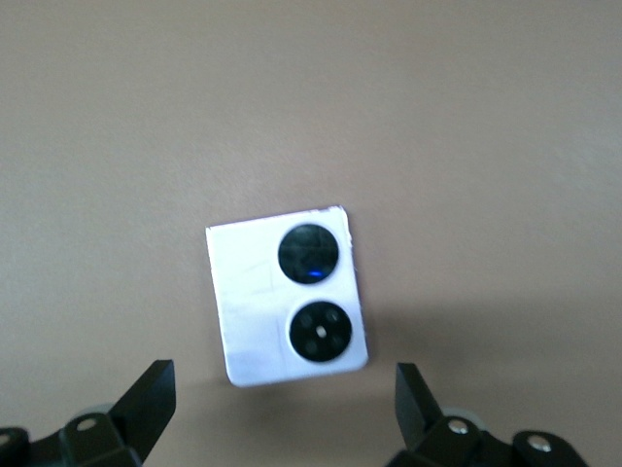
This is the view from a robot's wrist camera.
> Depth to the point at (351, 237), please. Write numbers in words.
twenty-one centimetres
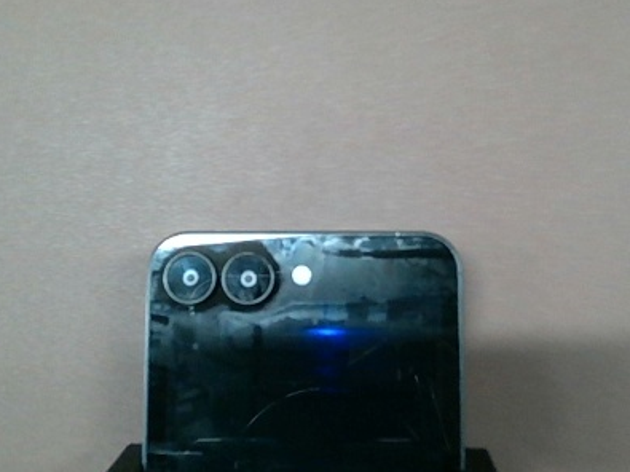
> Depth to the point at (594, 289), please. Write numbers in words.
fifteen centimetres
